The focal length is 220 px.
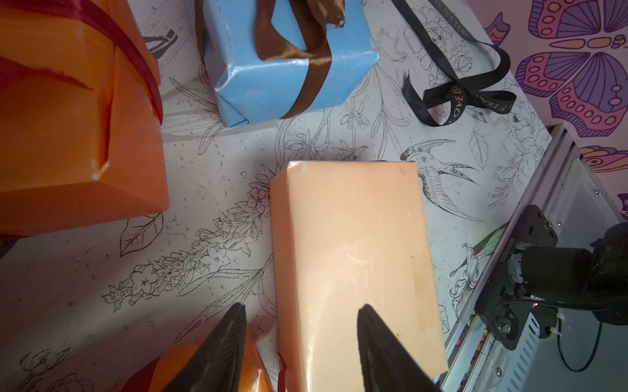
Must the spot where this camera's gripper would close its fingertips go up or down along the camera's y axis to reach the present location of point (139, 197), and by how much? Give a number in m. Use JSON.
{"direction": "up", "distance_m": 0.048}

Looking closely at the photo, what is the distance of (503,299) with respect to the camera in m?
0.29

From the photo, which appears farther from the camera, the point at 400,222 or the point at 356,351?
the point at 400,222

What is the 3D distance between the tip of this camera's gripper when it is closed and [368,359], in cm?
2.9

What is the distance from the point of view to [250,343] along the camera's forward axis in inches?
6.23

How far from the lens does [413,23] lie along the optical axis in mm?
329

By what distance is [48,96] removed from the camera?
0.08 metres

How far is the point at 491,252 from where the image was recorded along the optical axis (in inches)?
12.23

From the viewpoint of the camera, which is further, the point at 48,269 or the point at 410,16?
the point at 410,16

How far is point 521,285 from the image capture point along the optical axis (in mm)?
294

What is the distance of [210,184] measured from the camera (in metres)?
0.20

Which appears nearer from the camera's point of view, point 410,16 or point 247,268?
point 247,268

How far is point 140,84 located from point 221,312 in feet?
0.56

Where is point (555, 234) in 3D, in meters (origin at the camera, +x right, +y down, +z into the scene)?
(0.399, 0.063, 0.348)

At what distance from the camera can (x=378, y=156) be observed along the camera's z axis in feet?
0.89

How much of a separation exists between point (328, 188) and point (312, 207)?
0.02 m

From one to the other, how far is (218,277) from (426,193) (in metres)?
0.26

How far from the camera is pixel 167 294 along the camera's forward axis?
178 millimetres

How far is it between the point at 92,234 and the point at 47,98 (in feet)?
0.42

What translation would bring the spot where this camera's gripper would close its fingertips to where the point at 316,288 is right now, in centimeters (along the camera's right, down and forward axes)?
(0.9, 1.3, 5.9)

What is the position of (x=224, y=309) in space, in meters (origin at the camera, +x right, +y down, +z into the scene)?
(-0.067, 0.095, 0.190)

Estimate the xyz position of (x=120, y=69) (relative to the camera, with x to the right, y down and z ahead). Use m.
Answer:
(-0.089, -0.056, 0.107)

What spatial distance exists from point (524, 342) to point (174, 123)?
49.7cm

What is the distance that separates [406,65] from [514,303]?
336mm

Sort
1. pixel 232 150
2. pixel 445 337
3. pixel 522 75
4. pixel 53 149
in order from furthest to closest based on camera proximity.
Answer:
pixel 522 75 → pixel 445 337 → pixel 232 150 → pixel 53 149

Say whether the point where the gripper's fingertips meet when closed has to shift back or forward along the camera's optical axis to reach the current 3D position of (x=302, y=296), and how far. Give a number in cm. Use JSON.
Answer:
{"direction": "forward", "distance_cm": 5.6}

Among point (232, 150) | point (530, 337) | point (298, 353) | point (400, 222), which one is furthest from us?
point (530, 337)
